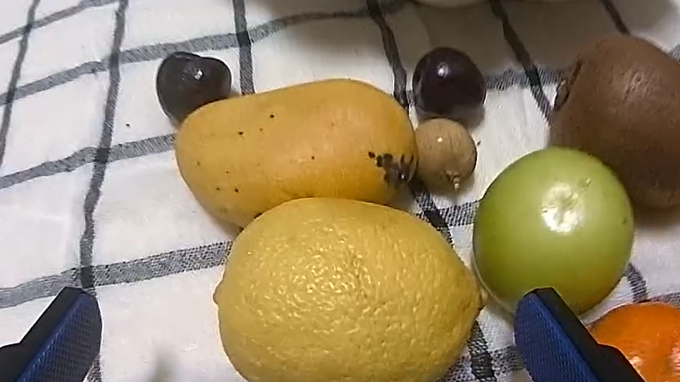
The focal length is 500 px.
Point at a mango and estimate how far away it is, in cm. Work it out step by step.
Pixel: (293, 150)
Endpoints: (179, 172), (415, 131)
Size in pixels = √((415 - 179)² + (172 - 131)²) = 240 px
Actual size ≈ 7.4 cm
Depth = focal length × actual size / size in pixels = 500 × 7.4 / 240 = 15.4 cm
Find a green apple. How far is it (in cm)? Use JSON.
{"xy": [552, 226], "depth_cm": 11.6}
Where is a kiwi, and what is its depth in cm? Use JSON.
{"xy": [637, 120], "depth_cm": 12.6}
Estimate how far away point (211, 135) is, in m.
0.154
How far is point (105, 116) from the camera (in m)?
0.203
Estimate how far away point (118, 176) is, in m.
0.185
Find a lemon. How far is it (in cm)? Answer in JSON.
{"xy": [346, 304], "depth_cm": 9.8}
